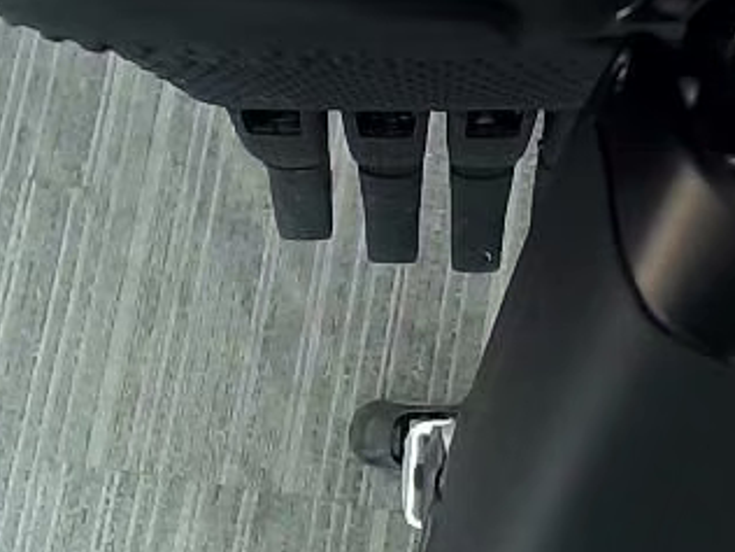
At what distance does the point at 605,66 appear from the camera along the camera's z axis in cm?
6.4

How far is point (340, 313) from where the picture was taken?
0.603m

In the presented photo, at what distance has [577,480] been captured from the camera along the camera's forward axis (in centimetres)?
6.6

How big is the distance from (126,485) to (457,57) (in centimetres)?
60.2

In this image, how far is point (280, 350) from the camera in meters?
0.602

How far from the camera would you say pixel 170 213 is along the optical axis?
0.606m

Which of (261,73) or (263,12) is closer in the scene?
(263,12)

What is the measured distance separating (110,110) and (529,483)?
606 mm

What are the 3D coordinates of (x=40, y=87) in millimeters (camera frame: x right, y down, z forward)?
(-268, -157, 612)

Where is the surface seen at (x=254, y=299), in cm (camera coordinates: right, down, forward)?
(-9.2, 1.9, 60.3)

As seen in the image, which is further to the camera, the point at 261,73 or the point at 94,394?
the point at 94,394

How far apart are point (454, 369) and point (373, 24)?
55.6 centimetres

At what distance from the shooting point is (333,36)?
0.063 meters

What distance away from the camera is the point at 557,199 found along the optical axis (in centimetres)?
6.6

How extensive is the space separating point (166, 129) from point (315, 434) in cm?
28.3

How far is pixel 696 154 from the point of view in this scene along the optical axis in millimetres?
51

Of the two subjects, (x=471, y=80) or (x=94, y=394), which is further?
(x=94, y=394)

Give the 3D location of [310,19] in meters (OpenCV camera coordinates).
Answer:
(-0.005, -0.022, 0.059)

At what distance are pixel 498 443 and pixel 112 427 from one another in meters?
0.580

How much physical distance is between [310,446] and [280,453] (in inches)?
0.98

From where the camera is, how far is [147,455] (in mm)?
603

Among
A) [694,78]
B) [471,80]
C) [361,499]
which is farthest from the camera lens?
[361,499]

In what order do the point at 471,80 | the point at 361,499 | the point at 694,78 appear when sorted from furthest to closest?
the point at 361,499 > the point at 471,80 > the point at 694,78
